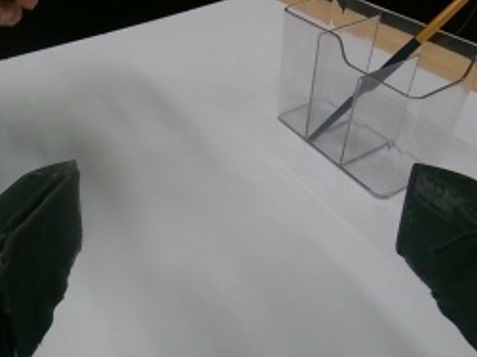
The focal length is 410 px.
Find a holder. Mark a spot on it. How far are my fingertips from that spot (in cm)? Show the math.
Where the fingertips would meet: at (231, 190), depth ~ 11.2 cm
Holder: at (400, 101), depth ~ 24.7 cm
Ahead = object depth - fingertip depth = 24.7 - 11.2 = 13.5 cm
Right of the fingertips ~ 11.2 cm
Down from the fingertips ~ -4.6 cm
Total distance = sqrt(ahead**2 + right**2 + down**2) = sqrt(13.5**2 + 11.2**2 + (-4.6)**2) = 18.1 cm
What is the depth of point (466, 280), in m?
0.069
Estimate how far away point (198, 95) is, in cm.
41.5
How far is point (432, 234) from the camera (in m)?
0.076
